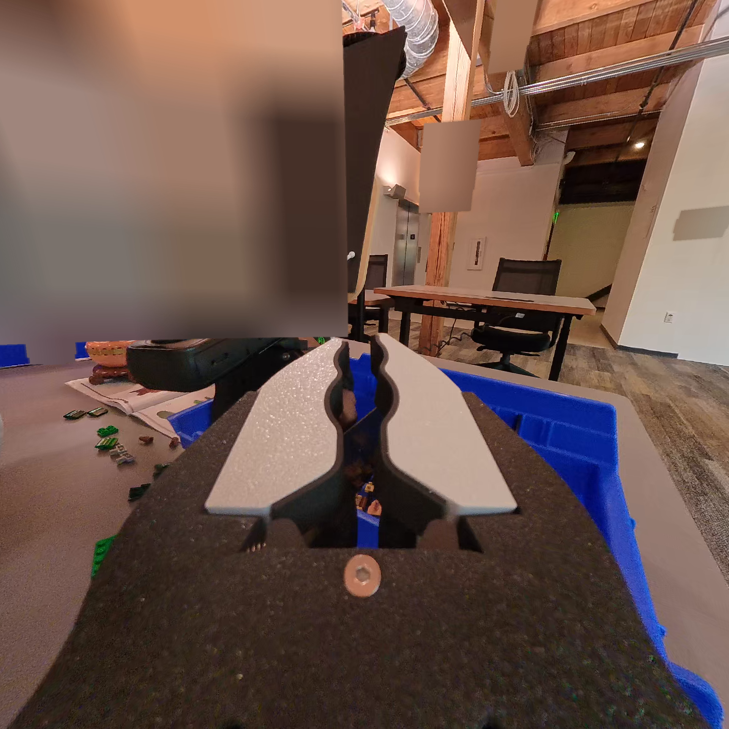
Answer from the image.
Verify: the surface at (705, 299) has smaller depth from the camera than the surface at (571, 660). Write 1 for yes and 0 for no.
0
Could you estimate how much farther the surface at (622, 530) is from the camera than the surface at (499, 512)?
0.12m
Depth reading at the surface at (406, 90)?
4.33m
